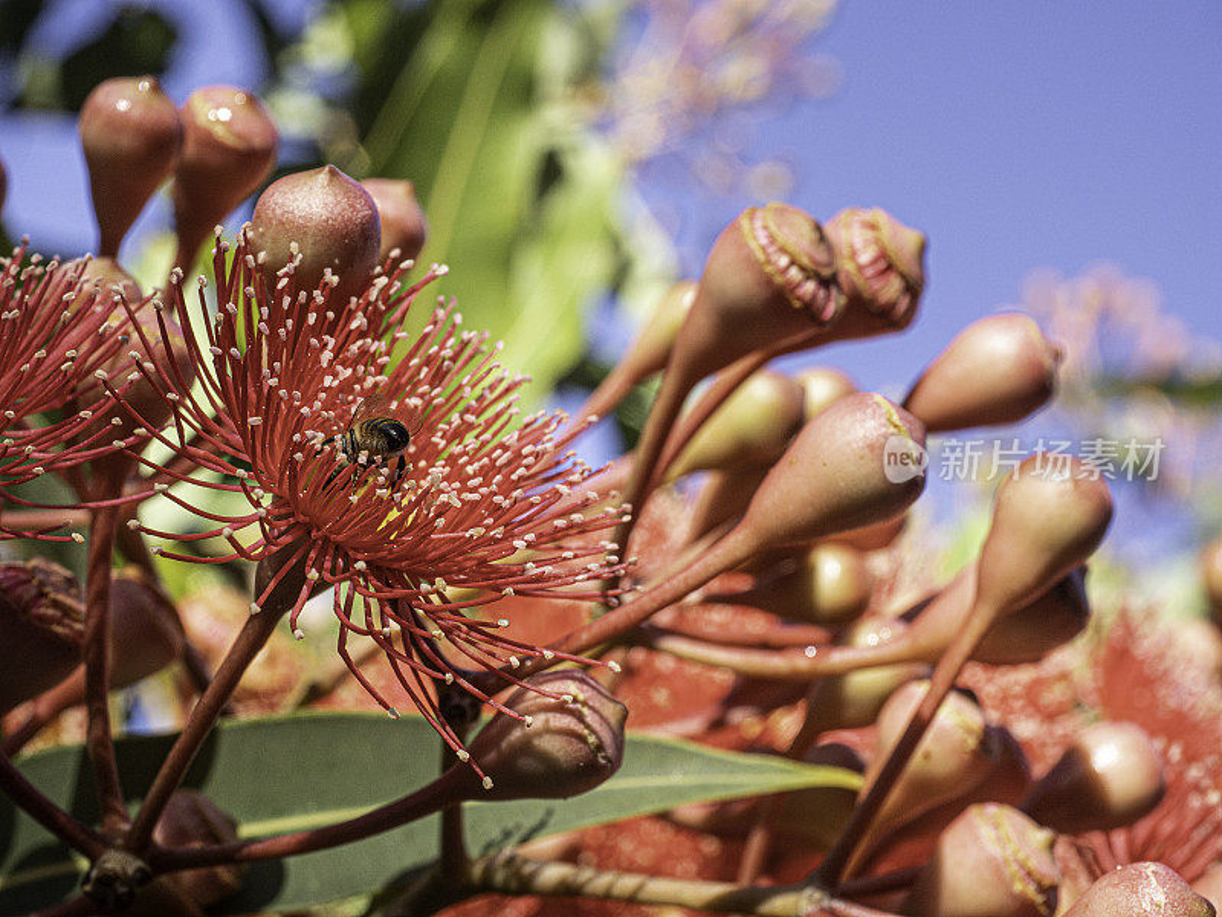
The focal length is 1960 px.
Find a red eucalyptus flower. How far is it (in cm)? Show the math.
Location: (367, 505)
Edges: (170, 289), (546, 651)
Span in the image = sqrt((546 - 170)^2 + (651 - 289)^2) = 522 px
Real span ≈ 3.8 cm
Depth = focal length * real span / span in the image = 1960 * 3.8 / 522 = 14.3 cm
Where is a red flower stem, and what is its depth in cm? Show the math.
Location: (101, 671)
Edges: (98, 509), (107, 833)
Span in the image = sqrt((107 - 98)^2 + (833 - 509)^2) = 324 px
Real span ≈ 2.3 cm
Depth = focal length * real span / span in the image = 1960 * 2.3 / 324 = 13.9 cm
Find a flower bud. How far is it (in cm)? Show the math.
Location: (840, 473)
Edges: (753, 532), (918, 421)
Span in the image = sqrt((918 - 753)^2 + (532 - 421)^2) = 199 px
Real span ≈ 1.5 cm
Depth = focal length * real span / span in the image = 1960 * 1.5 / 199 = 14.8 cm
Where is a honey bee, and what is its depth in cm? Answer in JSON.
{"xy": [373, 437], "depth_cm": 14.3}
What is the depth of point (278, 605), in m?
0.136
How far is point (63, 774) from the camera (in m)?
0.149
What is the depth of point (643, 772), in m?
0.153
